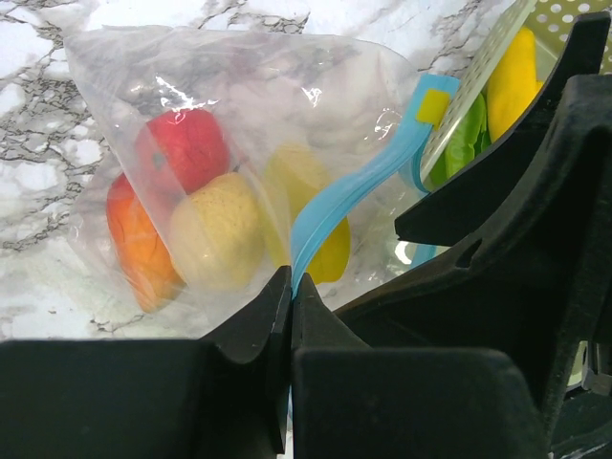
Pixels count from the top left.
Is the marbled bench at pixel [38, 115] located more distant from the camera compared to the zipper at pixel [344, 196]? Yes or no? yes
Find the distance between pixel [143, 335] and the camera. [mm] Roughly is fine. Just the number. 330
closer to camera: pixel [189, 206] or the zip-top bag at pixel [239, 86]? pixel [189, 206]
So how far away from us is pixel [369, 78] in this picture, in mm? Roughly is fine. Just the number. 346
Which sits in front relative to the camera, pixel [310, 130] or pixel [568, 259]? pixel [568, 259]
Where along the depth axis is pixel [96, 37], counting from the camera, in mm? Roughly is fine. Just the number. 310
